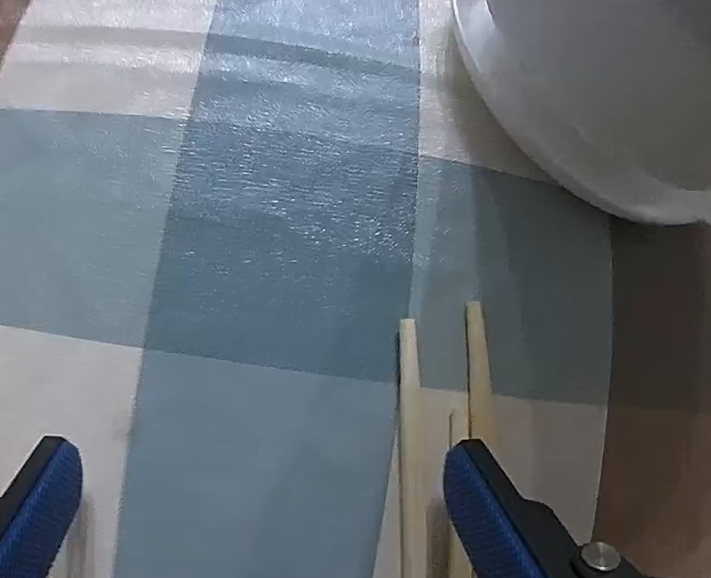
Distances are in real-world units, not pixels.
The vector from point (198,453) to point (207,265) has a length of 5 cm.
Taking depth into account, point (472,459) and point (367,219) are 7 cm apart.
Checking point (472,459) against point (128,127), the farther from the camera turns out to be point (128,127).
